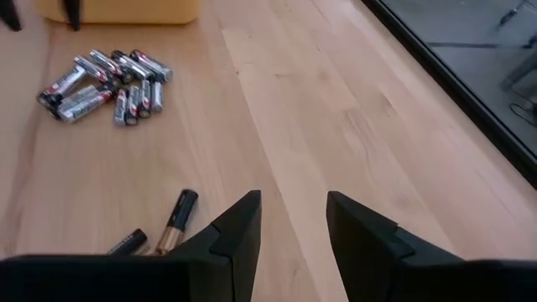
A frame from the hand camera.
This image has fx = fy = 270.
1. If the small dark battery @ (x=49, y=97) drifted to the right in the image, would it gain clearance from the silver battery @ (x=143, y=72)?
no
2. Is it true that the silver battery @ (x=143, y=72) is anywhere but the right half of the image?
yes
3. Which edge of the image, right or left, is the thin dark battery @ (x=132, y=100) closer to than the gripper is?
left
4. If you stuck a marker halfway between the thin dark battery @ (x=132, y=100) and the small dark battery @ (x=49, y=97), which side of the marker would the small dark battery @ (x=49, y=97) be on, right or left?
left
